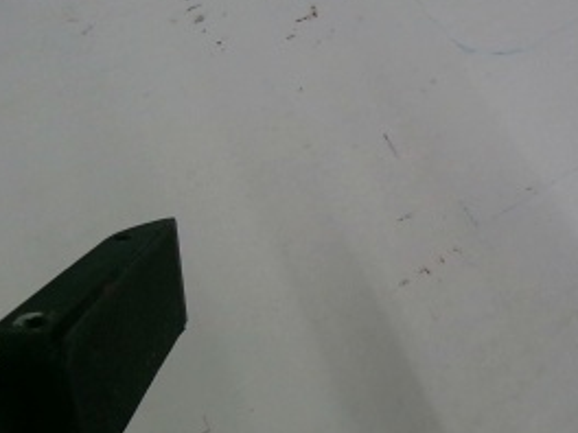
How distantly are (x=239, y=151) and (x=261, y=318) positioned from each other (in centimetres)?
8.7

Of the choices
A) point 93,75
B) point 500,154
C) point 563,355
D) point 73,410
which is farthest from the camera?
point 93,75

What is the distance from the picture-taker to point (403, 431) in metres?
0.192

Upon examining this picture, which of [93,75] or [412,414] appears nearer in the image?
[412,414]

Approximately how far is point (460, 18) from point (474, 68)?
0.117 feet

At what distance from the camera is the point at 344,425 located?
0.648 ft

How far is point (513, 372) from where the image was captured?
19.2 centimetres

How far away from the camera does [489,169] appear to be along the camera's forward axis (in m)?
0.226

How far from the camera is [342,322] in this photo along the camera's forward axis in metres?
0.213

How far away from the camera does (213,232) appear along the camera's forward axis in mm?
239

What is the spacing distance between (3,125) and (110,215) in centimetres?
9.0

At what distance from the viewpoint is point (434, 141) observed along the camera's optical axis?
0.775ft

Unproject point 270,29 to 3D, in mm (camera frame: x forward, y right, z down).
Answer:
(278, -10, -109)

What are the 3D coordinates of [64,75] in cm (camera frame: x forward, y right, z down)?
(28.9, -12.7, -8.1)

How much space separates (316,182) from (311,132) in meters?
0.029

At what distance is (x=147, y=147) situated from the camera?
0.262 m

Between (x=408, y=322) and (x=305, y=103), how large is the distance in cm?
12.6

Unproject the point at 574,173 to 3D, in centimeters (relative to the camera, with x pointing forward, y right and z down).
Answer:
(21.8, 14.0, -2.1)

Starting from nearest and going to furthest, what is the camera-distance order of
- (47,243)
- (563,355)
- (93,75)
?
(563,355) → (47,243) → (93,75)

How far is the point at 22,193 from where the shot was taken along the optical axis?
0.264 m

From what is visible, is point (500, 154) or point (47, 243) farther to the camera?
point (47, 243)

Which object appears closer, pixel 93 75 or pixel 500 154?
pixel 500 154

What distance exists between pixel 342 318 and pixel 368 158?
0.081m
